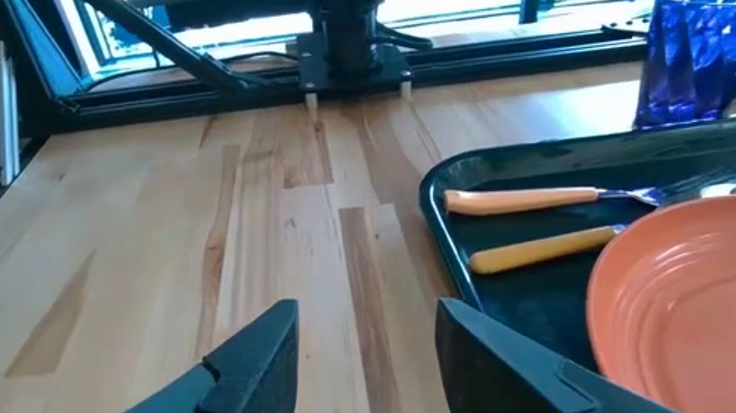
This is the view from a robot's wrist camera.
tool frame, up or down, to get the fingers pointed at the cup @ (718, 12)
up
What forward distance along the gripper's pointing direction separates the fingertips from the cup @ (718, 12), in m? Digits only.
0.287
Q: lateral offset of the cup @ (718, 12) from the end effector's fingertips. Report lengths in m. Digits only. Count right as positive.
0.270
